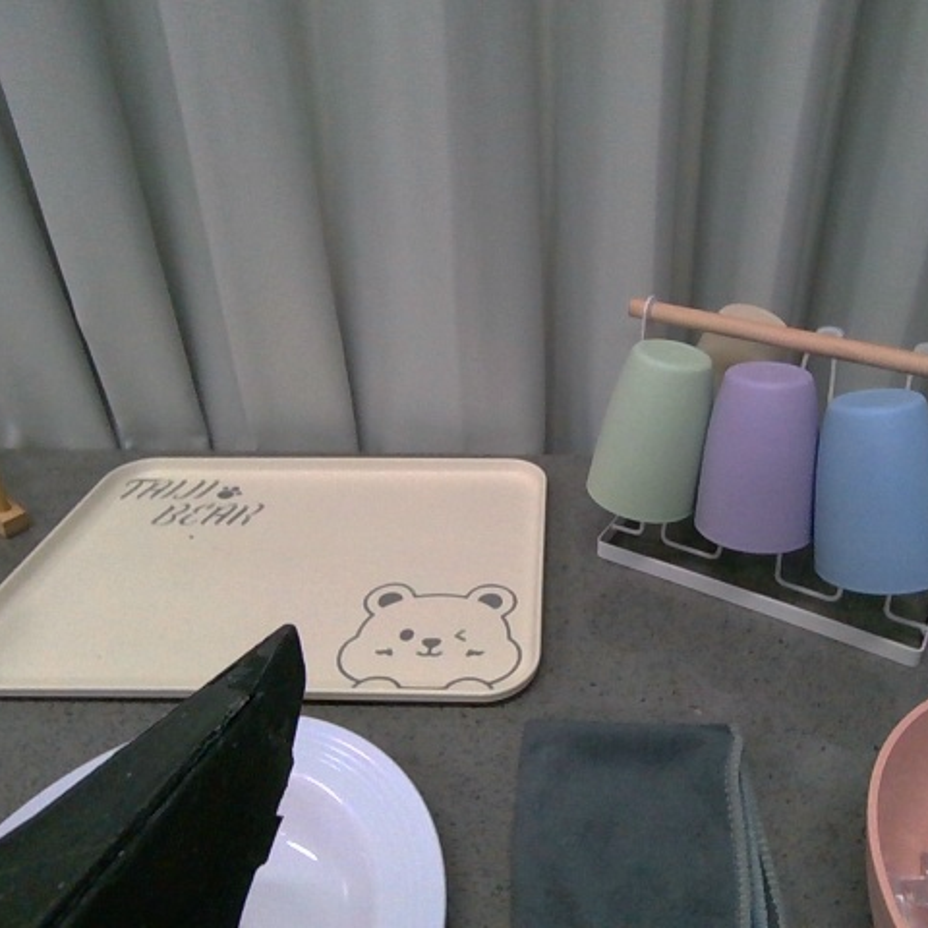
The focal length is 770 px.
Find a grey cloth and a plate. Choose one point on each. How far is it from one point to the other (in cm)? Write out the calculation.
Grey cloth: at (627, 822), depth: about 37.3 cm
Plate: at (356, 841), depth: about 35.7 cm
Offset in the image plane: about 12.8 cm
Depth offset = 37.3 - 35.7 = 1.6 cm
Distance = sqrt(offset in the image plane^2 + depth offset^2) = sqrt(12.8^2 + 1.6^2) = 12.9 cm
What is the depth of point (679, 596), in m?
0.535
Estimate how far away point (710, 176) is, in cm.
62.2
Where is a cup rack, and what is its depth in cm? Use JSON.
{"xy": [766, 596], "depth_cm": 51.6}
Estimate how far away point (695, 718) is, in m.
0.442
